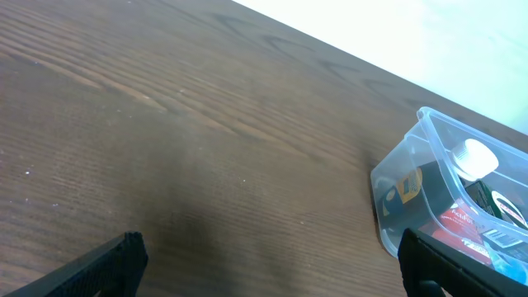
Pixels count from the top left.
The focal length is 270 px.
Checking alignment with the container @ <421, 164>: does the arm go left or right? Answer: right
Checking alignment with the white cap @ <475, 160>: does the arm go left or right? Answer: right
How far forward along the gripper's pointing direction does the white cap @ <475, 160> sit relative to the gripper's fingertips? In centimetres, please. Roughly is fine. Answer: 11 centimetres
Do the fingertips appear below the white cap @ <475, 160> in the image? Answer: yes
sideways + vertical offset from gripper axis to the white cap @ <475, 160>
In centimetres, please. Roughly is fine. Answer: 17 centimetres to the right, 3 centimetres down
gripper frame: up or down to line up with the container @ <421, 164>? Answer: down
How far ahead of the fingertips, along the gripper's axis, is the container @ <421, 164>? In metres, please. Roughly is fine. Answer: 0.14 metres
